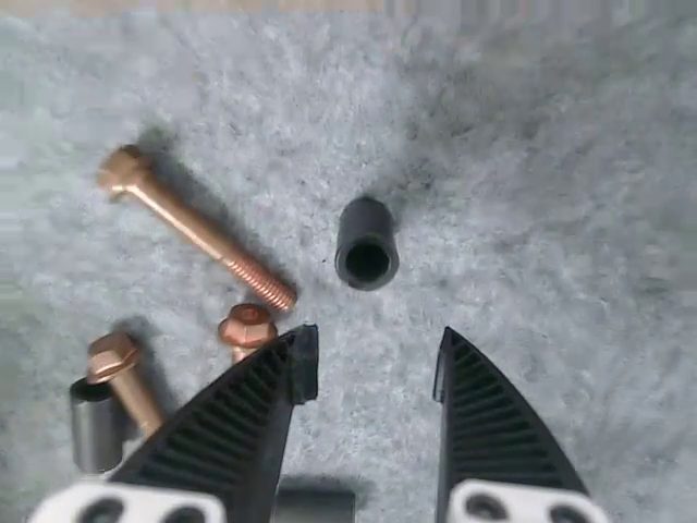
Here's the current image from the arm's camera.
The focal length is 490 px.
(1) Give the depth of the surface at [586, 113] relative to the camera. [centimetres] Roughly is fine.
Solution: 16 centimetres
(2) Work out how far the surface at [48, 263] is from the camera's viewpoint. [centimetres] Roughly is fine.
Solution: 17 centimetres
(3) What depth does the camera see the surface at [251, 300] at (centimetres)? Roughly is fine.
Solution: 18 centimetres
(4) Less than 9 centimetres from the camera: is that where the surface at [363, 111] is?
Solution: No
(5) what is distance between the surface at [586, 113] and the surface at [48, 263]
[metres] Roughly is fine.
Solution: 0.19 metres
